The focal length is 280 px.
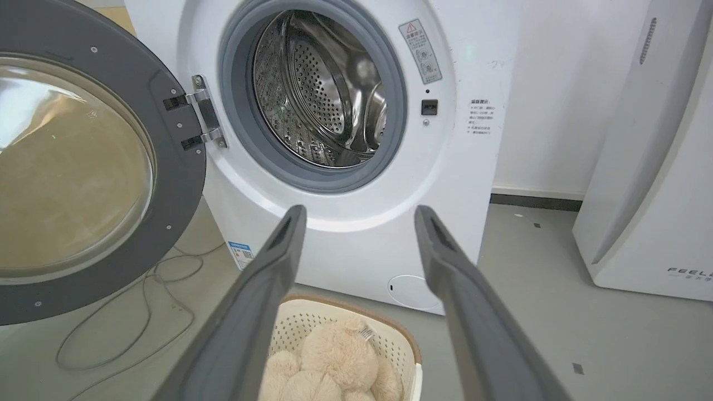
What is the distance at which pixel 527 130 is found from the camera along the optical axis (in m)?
0.799

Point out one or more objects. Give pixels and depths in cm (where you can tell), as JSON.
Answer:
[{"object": "door", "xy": [73, 167], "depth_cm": 38.1}, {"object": "thin cable", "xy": [140, 312]}]

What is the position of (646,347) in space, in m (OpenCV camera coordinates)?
(0.589, 0.302, 0.517)

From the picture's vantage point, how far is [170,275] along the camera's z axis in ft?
2.784

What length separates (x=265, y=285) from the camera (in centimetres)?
7.6

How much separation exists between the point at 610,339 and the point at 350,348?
54.5cm

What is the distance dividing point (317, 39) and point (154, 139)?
1.649 feet

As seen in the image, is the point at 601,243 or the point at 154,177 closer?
the point at 154,177

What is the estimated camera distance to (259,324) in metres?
0.067

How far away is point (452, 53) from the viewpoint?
33.3 centimetres

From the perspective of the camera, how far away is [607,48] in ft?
2.091

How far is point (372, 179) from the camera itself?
1.602 feet

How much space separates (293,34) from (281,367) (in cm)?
79.9

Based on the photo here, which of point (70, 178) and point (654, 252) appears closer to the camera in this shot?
point (70, 178)

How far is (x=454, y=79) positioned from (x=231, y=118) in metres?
0.401

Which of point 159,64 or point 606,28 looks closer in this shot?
point 159,64

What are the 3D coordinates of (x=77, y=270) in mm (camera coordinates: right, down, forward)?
(-443, 116, 420)

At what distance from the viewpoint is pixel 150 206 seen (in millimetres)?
465
